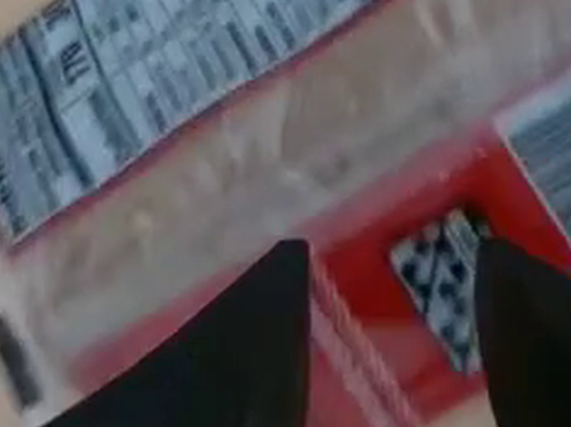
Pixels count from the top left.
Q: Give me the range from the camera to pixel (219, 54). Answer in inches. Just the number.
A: 5.1
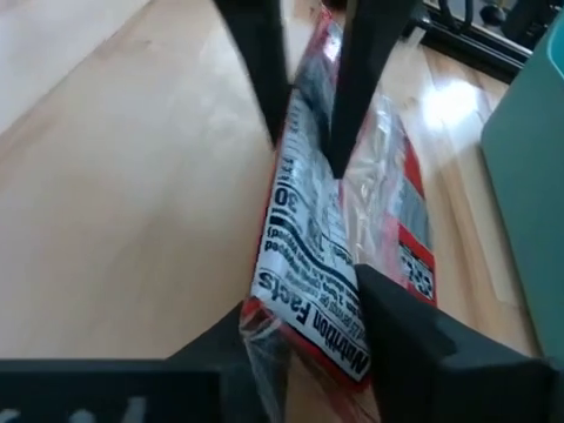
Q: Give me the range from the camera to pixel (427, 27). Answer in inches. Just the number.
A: 14.4
